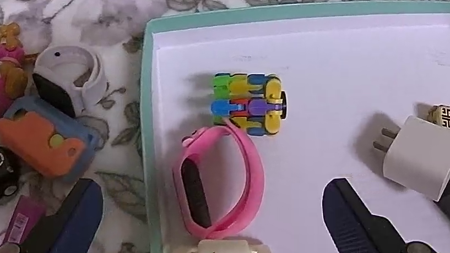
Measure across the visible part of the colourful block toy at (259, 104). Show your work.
Physical span ≈ 4.2 cm
Opposite edges: (211, 103), (286, 106)
Span in pixels = √((286 - 211)² + (106 - 103)²) = 75 px
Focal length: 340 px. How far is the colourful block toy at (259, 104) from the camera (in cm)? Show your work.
Depth = focal length · physical span / span in pixels = 340 · 4.2 / 75 = 19.0 cm
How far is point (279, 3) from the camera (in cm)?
26.8
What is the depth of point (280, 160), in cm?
20.4
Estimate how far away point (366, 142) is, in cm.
20.8
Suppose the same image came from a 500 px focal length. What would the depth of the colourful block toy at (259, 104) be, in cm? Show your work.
Depth = focal length · physical span / span in pixels = 500 · 4.2 / 75 = 28.0 cm
